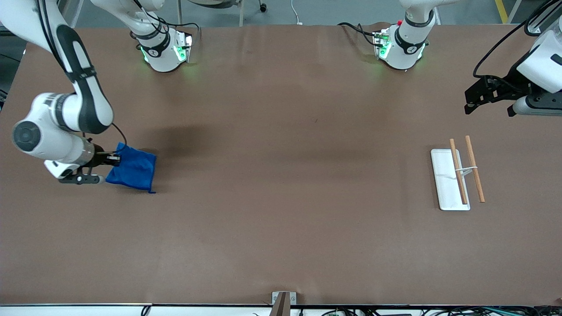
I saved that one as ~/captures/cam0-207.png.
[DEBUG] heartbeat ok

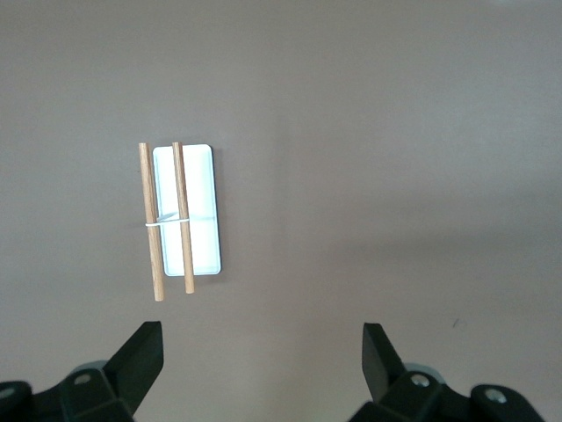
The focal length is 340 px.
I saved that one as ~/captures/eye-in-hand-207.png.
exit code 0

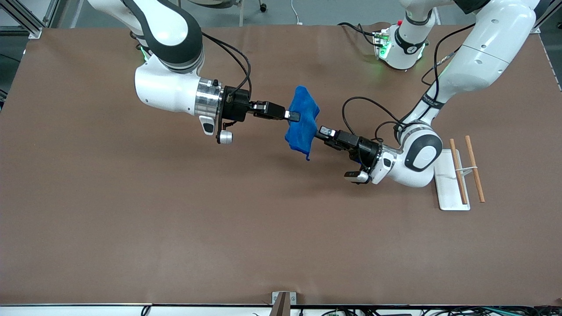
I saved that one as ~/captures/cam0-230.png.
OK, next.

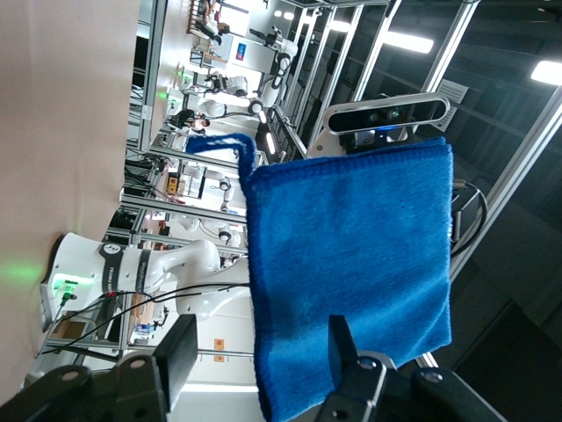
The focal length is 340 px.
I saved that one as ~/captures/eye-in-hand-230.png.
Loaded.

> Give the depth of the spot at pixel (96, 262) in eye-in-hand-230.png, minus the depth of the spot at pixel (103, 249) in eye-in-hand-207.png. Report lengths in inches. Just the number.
4.8
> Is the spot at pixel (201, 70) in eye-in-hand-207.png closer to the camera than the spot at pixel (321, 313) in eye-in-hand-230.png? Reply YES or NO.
NO
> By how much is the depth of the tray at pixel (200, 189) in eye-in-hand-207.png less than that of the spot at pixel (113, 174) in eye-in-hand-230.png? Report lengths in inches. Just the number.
22.7
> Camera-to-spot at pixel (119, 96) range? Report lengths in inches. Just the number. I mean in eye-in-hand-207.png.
24.1
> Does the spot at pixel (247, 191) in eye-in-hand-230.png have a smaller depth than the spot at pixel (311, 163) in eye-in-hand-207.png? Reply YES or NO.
YES
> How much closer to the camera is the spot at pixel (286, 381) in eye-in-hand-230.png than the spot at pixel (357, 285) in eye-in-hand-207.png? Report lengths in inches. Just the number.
18.6
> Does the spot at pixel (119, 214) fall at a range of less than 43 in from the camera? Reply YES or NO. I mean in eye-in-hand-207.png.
YES
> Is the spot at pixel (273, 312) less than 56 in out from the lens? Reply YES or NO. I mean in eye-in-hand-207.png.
YES
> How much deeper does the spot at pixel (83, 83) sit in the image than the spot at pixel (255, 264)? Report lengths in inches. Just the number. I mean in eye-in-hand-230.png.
24.0
